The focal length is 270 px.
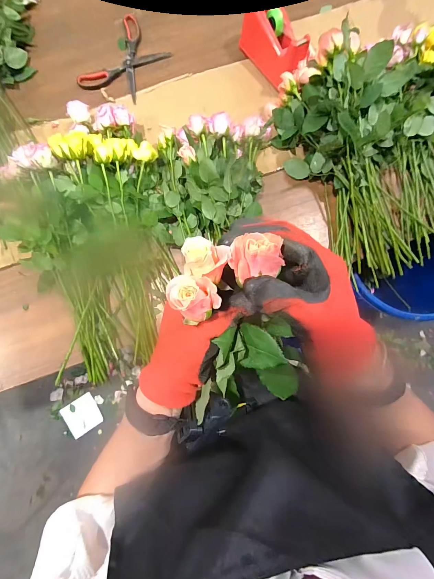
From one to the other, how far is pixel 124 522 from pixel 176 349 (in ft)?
0.463

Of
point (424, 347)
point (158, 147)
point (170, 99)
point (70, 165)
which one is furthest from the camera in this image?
point (424, 347)

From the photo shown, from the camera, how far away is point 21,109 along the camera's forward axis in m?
0.690

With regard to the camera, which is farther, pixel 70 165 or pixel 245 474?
pixel 70 165

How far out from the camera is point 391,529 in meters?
0.195

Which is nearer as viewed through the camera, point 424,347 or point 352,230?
point 352,230

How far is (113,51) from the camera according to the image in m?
0.731

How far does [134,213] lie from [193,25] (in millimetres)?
600

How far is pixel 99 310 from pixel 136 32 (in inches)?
30.21

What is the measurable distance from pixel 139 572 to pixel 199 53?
1006mm

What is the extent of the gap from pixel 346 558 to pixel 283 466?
0.069 metres

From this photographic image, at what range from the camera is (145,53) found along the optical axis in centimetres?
72.7

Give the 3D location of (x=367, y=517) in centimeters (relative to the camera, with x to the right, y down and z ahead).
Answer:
(11.4, 17.3, 20.4)

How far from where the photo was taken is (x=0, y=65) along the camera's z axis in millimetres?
670

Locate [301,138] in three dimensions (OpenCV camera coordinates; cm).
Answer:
(20.7, -37.1, 66.1)

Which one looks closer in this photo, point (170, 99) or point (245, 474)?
point (245, 474)

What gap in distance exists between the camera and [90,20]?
0.731 m

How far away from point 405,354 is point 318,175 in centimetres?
122.7

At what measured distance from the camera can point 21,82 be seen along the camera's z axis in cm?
70.6

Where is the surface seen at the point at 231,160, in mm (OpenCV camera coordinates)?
(34, -298, 622)

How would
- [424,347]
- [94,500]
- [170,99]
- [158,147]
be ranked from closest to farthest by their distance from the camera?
1. [94,500]
2. [158,147]
3. [170,99]
4. [424,347]

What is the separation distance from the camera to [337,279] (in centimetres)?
22.0

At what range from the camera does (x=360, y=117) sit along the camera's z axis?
1.952ft
